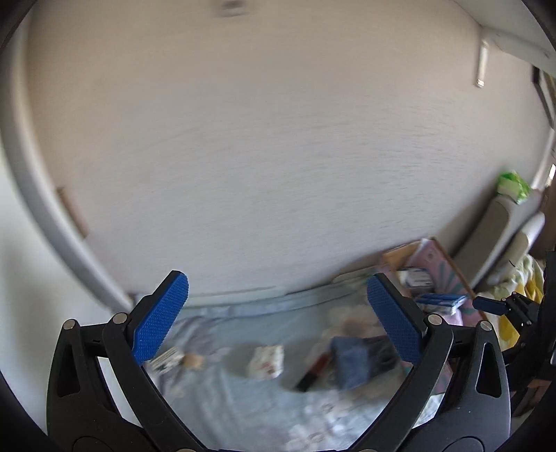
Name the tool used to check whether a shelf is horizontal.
A spirit level
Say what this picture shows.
A two-fingered black gripper with blue tips reaches over a grey surface scattered with small items, with an open box to the right and a large pale panel behind.
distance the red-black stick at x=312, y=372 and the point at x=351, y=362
~0.075 m
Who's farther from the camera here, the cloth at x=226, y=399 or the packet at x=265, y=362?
the packet
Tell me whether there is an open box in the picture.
Yes, there is an open box on the right side.
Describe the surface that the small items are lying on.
The small items are lying on a grey surface in front of a plain, pale wall or panel.
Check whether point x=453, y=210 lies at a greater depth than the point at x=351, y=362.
yes
